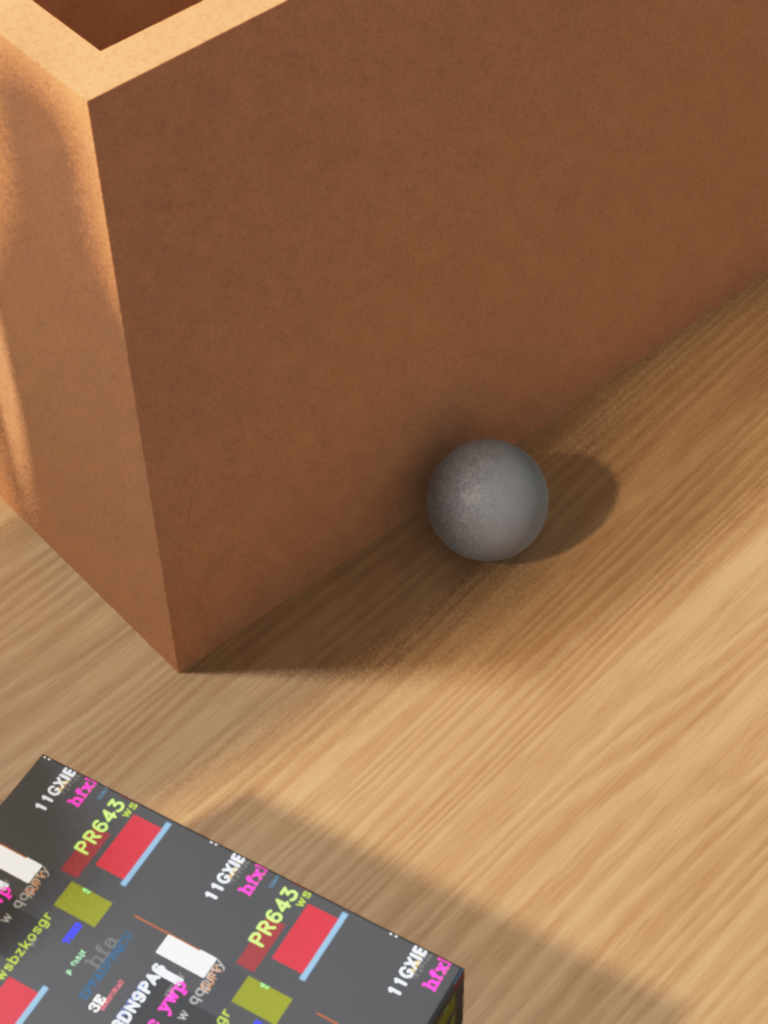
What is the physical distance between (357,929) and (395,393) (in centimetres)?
19.0

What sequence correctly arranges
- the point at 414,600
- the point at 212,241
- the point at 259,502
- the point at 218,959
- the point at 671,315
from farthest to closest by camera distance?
the point at 671,315
the point at 414,600
the point at 259,502
the point at 212,241
the point at 218,959

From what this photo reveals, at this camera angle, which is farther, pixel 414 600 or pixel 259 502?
pixel 414 600

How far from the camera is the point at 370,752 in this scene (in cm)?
58.2

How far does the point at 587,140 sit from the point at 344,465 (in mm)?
125

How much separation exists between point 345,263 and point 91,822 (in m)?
0.17

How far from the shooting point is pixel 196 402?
529 millimetres

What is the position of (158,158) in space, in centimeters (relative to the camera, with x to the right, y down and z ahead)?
(-5.5, -8.6, 46.4)

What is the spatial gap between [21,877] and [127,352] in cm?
13.6

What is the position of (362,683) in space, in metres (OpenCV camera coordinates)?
(-0.007, 0.054, 0.599)

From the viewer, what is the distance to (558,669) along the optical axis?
601 mm

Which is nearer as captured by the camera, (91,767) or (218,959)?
(218,959)

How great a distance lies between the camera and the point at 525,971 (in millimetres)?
533

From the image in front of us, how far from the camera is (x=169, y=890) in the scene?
1.555 feet

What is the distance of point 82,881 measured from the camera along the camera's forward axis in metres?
0.48

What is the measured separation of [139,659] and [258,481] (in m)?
0.08

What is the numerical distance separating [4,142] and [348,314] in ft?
0.38

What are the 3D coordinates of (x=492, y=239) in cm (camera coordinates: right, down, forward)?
(3.3, -8.3, 58.3)

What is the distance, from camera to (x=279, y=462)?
573 millimetres

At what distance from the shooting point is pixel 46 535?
0.64 meters

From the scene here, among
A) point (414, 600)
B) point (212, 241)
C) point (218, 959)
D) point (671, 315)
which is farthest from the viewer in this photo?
point (671, 315)

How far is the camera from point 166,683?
0.60 meters
